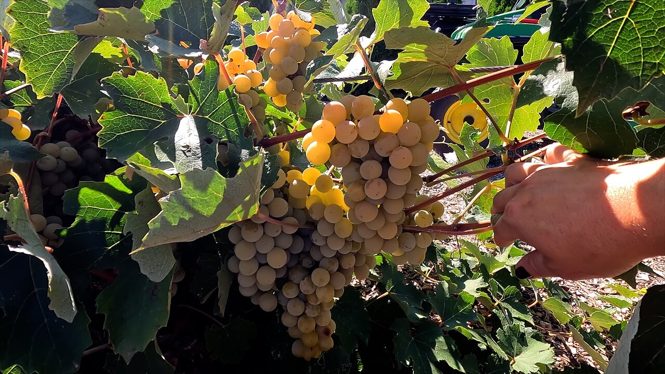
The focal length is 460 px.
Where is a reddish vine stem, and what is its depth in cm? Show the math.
Location: (487, 78)
Edges: (420, 97), (557, 56)
Apparent size = sqrt((557 - 420)**2 + (97 - 56)**2) = 143 px
True size ~ 9.4 cm
Depth = focal length * true size / apparent size = 460 * 9.4 / 143 = 30.2 cm
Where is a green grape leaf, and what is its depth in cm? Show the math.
Location: (169, 118)
Edges: (101, 117), (249, 120)
Apparent size = sqrt((249 - 101)**2 + (120 - 117)**2) = 148 px
True size ~ 9.6 cm
Depth = focal length * true size / apparent size = 460 * 9.6 / 148 = 29.8 cm
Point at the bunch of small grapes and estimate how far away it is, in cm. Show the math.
Location: (299, 255)
Edges: (294, 169), (307, 359)
Apparent size = sqrt((307 - 294)**2 + (359 - 169)**2) = 190 px
True size ~ 13.5 cm
Depth = focal length * true size / apparent size = 460 * 13.5 / 190 = 32.7 cm
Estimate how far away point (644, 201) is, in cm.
23.0
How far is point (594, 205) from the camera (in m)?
0.247
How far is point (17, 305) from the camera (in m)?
0.299
